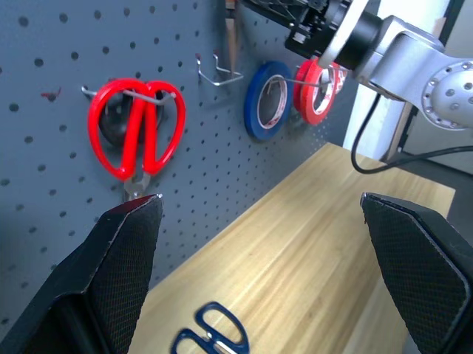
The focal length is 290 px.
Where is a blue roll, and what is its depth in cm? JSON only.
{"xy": [273, 70], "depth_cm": 38.5}
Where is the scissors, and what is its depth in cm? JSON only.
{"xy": [142, 108], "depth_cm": 22.1}
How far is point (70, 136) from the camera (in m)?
0.224
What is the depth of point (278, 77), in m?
0.397
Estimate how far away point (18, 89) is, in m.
0.190
